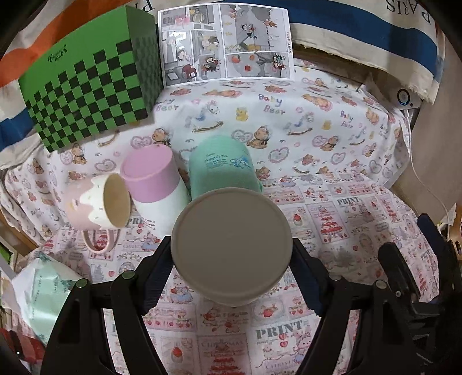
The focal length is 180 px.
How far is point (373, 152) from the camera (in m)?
0.287
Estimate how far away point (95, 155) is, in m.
0.190
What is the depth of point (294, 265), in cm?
9.3
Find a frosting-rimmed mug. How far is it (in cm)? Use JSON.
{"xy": [98, 202], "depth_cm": 18.0}
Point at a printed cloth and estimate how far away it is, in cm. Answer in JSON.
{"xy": [332, 161], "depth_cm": 29.5}
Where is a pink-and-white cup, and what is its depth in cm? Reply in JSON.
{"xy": [153, 181], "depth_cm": 16.5}
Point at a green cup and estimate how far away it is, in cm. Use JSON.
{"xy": [222, 170], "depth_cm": 19.3}
